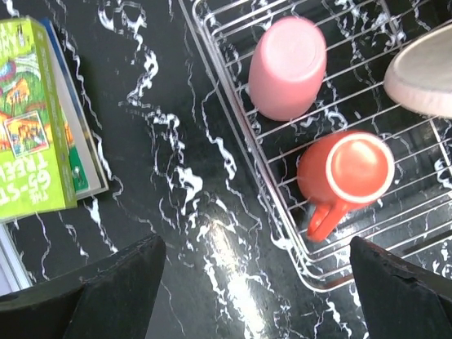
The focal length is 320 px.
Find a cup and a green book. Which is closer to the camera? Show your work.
Cup: at (347, 169), depth ≈ 26.5 cm
Green book: at (37, 184), depth ≈ 33.2 cm
Compare the depths: 26.5 < 33.2
Closer: cup
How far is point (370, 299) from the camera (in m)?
0.122
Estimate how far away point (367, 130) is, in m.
0.390
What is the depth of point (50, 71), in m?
0.344
